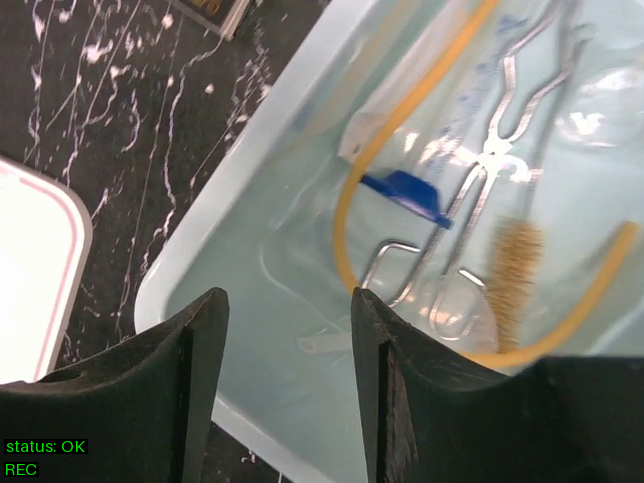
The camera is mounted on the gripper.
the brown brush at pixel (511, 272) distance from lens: 27.5 cm
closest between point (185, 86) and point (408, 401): point (408, 401)
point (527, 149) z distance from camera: 26.0 cm
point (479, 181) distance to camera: 26.7 cm
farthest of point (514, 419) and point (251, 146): point (251, 146)
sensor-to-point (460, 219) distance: 27.4 cm
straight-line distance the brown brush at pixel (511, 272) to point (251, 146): 20.4 cm
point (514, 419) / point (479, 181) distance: 24.6 cm
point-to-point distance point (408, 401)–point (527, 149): 23.5 cm
